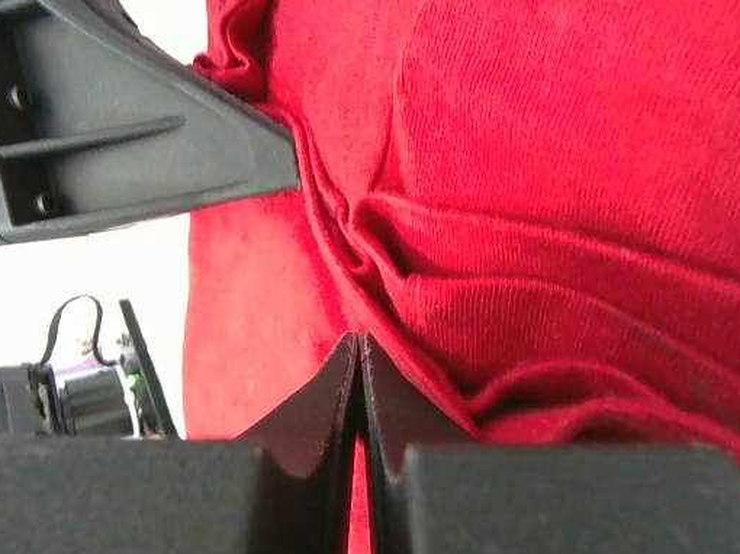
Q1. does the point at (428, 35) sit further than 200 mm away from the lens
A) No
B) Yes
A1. A

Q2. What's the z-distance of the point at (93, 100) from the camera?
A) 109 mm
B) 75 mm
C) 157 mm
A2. C

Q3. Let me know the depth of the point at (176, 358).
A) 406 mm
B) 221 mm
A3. A

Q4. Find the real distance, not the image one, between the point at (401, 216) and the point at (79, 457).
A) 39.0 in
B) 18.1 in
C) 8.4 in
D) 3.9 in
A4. D

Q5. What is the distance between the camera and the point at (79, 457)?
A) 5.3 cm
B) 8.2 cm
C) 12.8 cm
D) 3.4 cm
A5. D

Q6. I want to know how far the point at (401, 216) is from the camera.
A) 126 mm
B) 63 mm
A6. A

